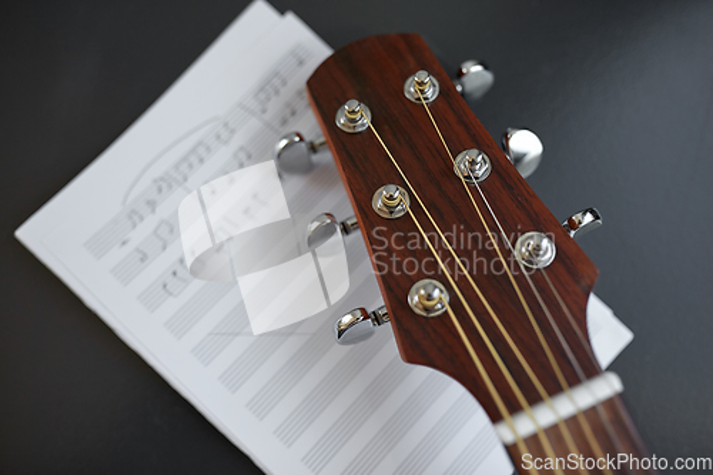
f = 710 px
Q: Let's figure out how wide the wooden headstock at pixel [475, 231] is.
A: 67 mm
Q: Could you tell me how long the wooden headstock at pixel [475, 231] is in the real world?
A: 181 mm
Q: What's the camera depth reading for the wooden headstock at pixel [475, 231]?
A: 264 mm
